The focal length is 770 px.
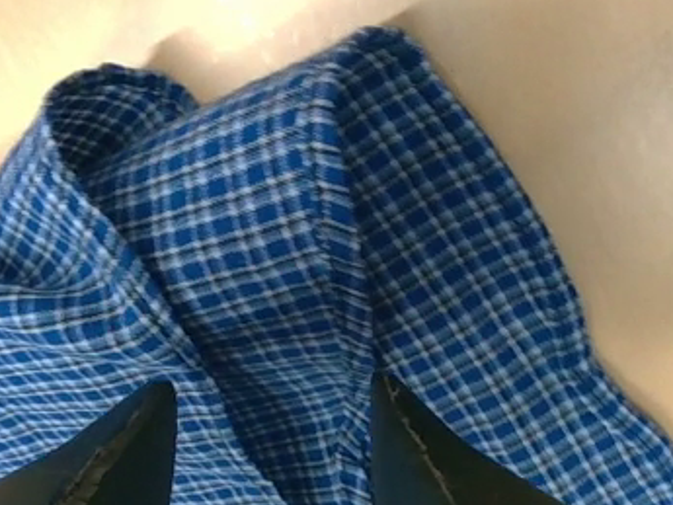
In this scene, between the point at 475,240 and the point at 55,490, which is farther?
the point at 475,240

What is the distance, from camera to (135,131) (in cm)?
15.9

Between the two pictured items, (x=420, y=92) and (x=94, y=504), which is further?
(x=420, y=92)

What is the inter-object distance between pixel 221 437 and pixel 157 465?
54 millimetres

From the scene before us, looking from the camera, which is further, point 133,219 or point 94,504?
point 133,219

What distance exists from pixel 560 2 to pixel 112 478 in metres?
0.112

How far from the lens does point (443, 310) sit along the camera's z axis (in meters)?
0.165

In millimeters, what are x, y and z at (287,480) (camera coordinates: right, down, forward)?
(-11, 52, 174)

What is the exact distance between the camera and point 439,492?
0.287 feet

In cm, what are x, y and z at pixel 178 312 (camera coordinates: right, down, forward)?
(-3.1, 1.2, 14.9)

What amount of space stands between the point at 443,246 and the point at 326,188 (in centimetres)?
4.0

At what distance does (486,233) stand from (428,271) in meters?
0.014

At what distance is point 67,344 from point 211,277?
33 mm

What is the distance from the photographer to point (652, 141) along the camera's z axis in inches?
5.85

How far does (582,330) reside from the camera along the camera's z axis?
0.163 m

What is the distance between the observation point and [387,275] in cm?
16.0

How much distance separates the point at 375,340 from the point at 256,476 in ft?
0.141

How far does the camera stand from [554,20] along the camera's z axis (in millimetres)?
145

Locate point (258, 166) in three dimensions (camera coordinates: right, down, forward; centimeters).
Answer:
(-1.4, -1.5, 13.5)

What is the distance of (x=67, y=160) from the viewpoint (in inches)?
6.02

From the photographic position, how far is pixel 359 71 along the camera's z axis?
0.144 metres
